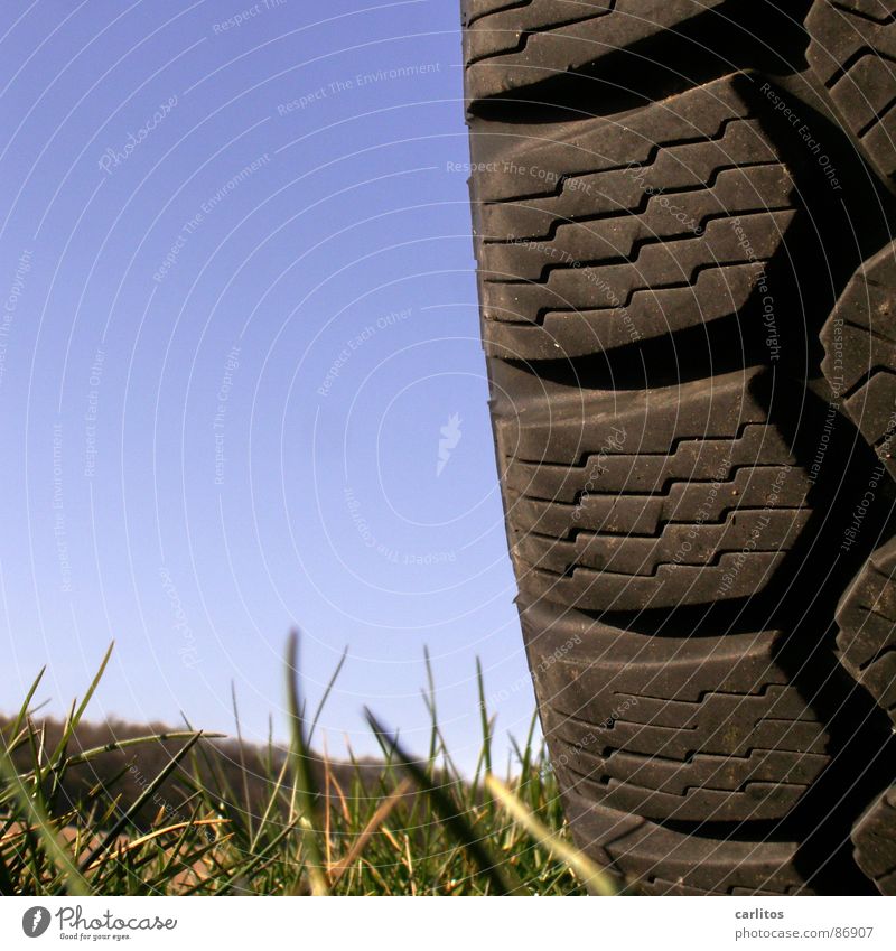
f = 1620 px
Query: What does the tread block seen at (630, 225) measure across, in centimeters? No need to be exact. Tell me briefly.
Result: The tread block seen at (630, 225) is approximately 3 centimeters in width.
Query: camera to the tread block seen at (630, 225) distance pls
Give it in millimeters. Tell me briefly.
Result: From the lens, the tread block seen at (630, 225) is about 247 millimeters away.
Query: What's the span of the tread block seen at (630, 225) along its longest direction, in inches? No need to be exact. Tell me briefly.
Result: The longest visible dimension of the tread block seen at (630, 225) is 2 inches.
